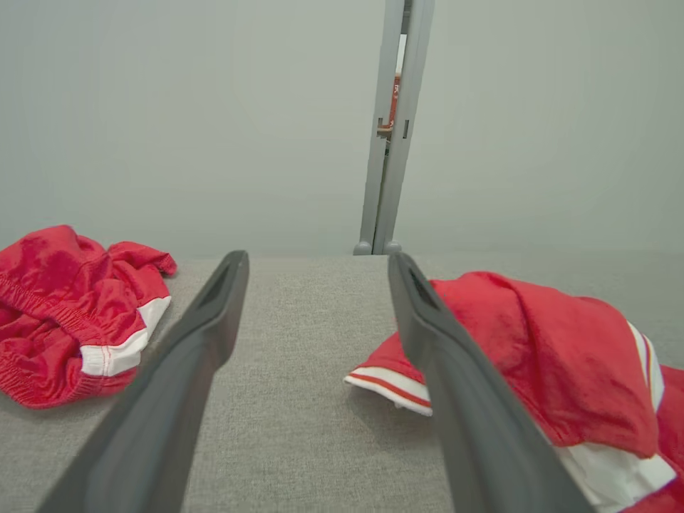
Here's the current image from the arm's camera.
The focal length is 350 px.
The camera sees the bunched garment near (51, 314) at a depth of twenty-five centimetres.
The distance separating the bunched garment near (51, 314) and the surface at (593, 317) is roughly thirty-eight centimetres.
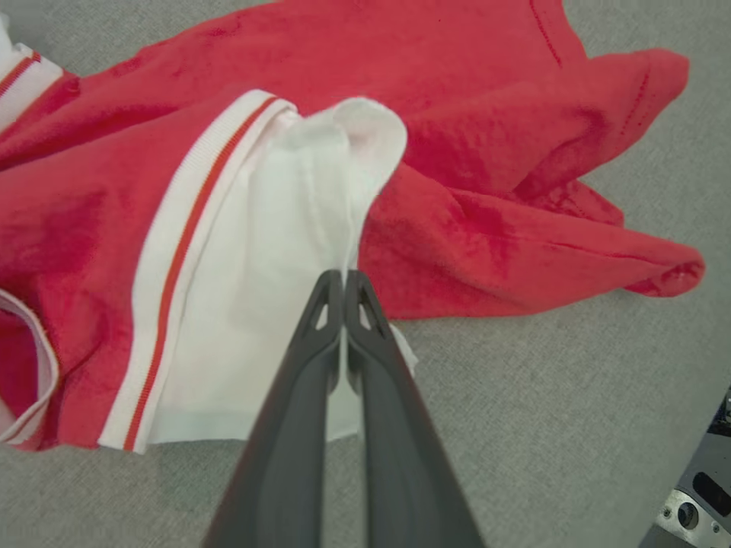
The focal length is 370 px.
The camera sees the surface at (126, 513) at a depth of fifteen centimetres.
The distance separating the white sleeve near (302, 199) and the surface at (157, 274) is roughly six centimetres.
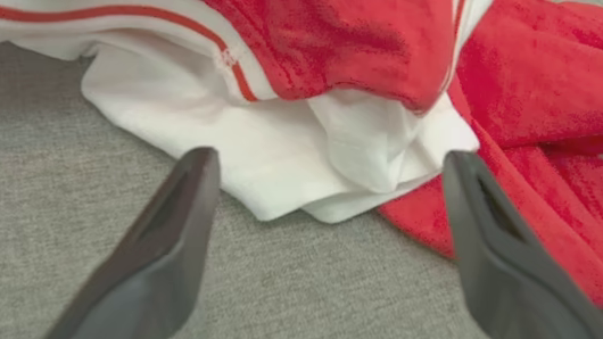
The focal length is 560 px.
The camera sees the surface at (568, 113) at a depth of twenty centimetres.
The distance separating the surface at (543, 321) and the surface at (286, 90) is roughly eleven centimetres.
